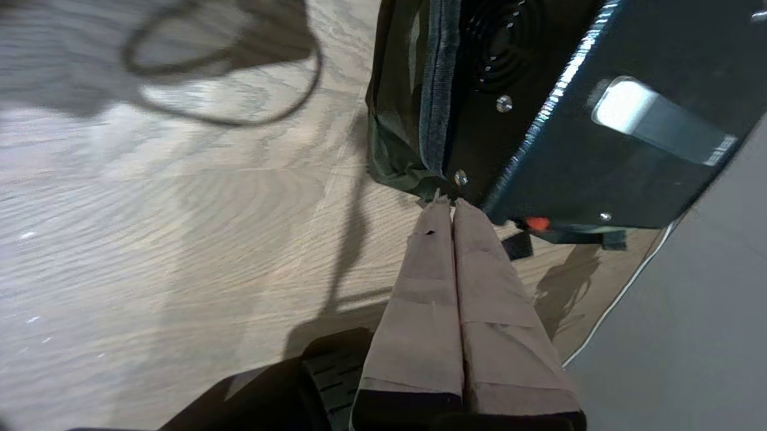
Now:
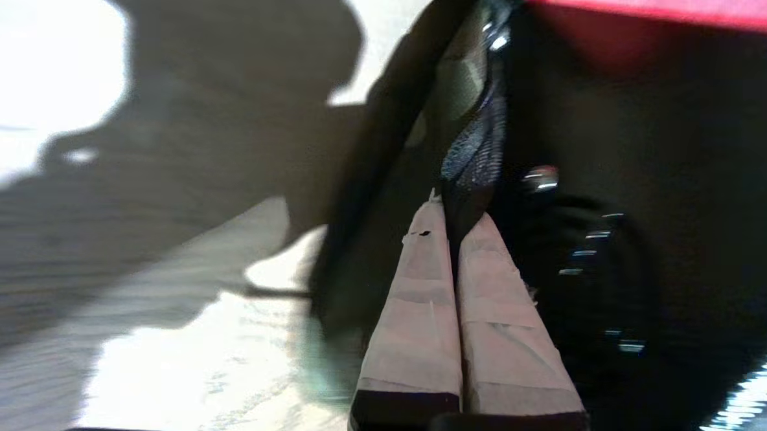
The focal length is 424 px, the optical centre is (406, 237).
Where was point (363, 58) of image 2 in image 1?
out of view
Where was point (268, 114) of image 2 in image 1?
out of view
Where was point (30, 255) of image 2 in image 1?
out of view
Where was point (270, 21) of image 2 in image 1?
out of view
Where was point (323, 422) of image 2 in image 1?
[298, 177]
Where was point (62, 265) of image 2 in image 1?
out of view
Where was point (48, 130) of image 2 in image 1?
out of view
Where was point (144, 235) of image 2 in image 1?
out of view
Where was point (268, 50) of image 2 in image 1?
out of view
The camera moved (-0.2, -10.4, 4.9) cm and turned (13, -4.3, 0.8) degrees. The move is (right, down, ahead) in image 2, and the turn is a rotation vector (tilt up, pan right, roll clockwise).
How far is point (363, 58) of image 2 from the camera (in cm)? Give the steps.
Same point in image 1: out of view, so can't triangulate
Depth: about 20.6 cm
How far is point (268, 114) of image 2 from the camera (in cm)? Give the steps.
Same point in image 1: out of view, so can't triangulate
Depth: about 19.9 cm
